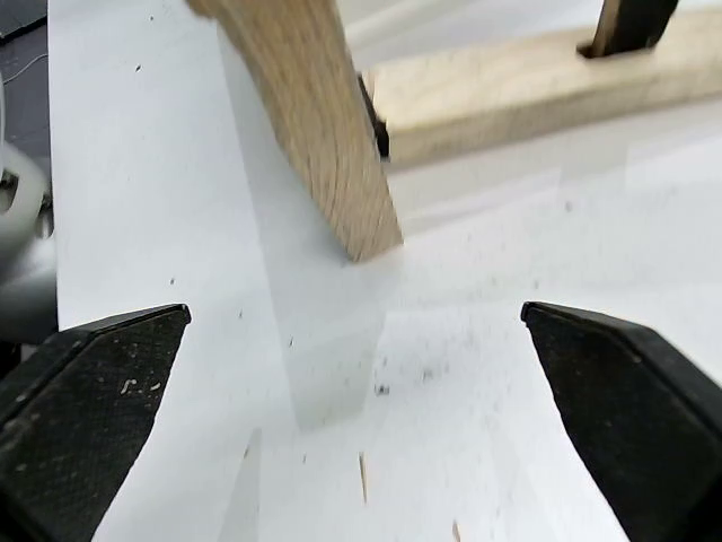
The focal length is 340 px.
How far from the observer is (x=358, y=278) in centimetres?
15.8

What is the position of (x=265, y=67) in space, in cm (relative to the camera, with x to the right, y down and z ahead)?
(-2.1, -5.1, 7.9)

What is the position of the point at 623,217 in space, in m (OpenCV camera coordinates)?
(0.115, -0.032, 0.148)

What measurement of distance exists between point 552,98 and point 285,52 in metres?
0.118

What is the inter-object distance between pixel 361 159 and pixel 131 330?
0.266ft

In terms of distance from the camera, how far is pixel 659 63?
14.1cm

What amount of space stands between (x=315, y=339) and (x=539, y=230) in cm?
11.0

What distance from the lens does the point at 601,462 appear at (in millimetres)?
68

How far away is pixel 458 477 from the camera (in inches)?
4.97

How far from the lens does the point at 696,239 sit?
0.463 feet

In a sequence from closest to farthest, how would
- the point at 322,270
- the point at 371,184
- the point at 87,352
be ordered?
the point at 87,352 → the point at 371,184 → the point at 322,270

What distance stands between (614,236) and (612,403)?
111 millimetres

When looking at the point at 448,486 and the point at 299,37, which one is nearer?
the point at 299,37

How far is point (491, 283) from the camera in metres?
0.147

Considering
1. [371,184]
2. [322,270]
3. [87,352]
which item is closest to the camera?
[87,352]

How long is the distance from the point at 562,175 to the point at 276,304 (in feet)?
0.476

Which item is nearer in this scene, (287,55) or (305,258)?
(287,55)

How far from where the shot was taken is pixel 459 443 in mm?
130

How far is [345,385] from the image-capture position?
143 mm

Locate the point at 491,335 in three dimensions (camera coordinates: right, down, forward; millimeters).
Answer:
(55, 18, 140)

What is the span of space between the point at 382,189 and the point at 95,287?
160 millimetres

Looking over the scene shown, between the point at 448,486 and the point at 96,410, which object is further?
the point at 448,486

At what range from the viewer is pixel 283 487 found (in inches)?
5.29
